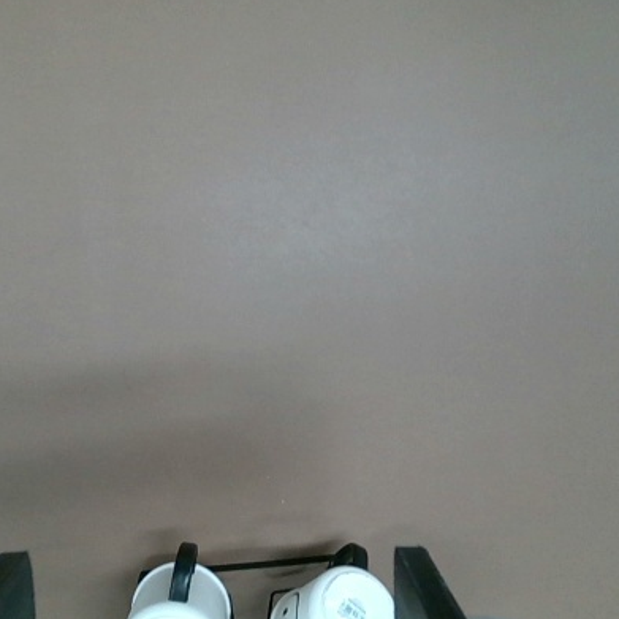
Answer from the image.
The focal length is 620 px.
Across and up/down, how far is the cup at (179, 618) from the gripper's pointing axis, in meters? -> Left 0.049 m, then down 0.212 m.
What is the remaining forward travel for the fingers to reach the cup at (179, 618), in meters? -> About 0.320 m.
